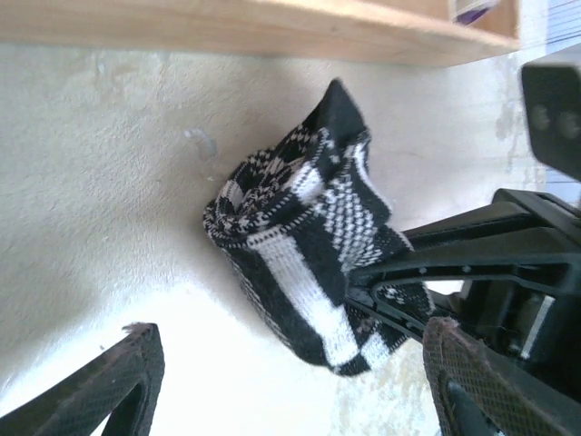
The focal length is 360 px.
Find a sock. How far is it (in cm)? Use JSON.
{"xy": [297, 218], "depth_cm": 10.6}
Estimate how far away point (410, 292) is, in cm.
14.6
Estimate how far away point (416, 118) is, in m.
0.245
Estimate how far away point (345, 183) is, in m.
0.111
